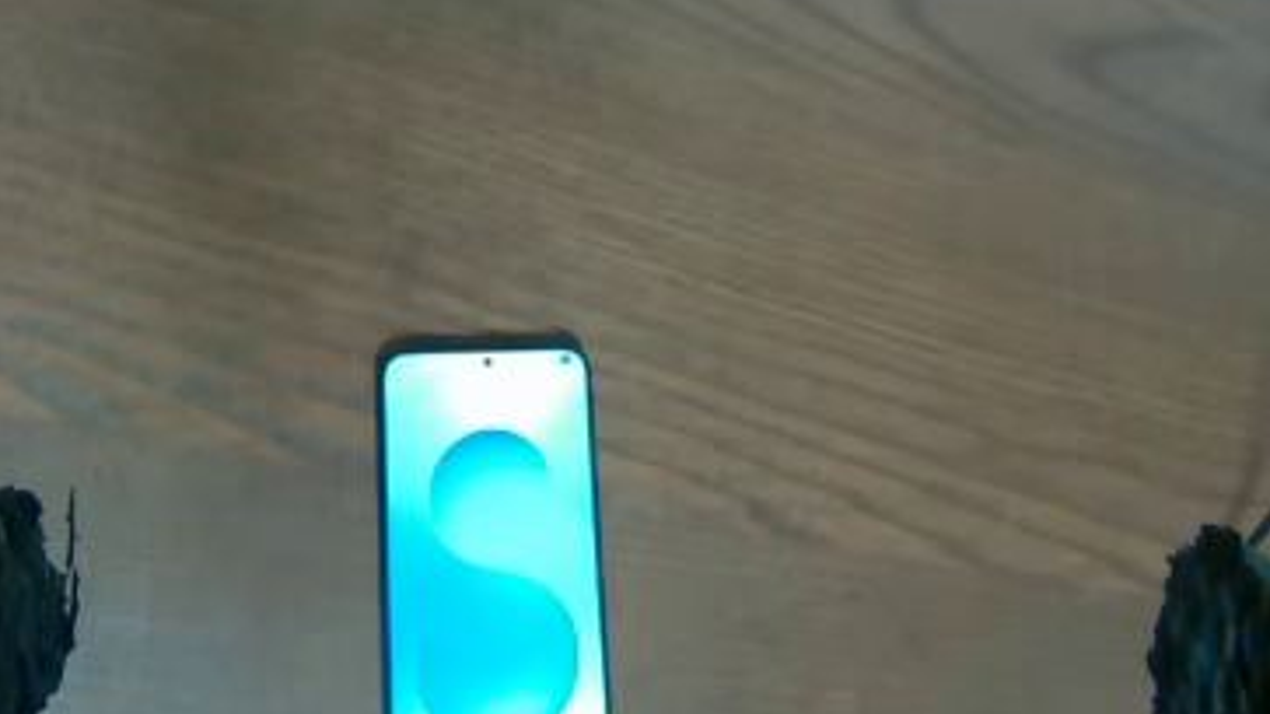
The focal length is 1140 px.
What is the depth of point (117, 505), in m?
0.343
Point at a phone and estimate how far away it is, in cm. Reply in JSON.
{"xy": [488, 495], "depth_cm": 38.0}
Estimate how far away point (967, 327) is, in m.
0.484
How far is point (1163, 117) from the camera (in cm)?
56.4
